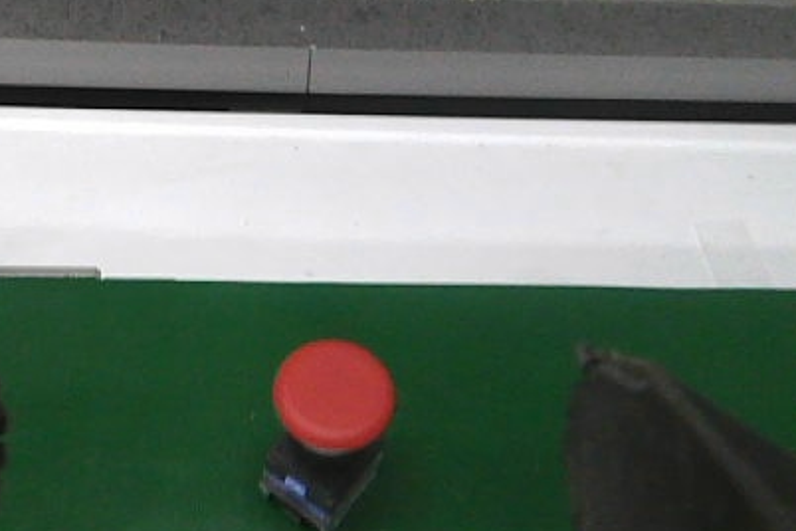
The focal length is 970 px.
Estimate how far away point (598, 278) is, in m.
0.502
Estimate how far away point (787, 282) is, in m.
0.504
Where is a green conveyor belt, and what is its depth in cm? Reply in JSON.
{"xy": [133, 530], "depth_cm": 34.5}
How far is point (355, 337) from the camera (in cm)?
39.7
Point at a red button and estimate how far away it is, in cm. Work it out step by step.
Position in the image: (331, 391)
Endpoints: (274, 395), (395, 395)
Size in the image = 395 - 274 = 121 px
True size: about 3.8 cm
Depth = focal length * true size / size in the image = 970 * 3.8 / 121 = 30.5 cm
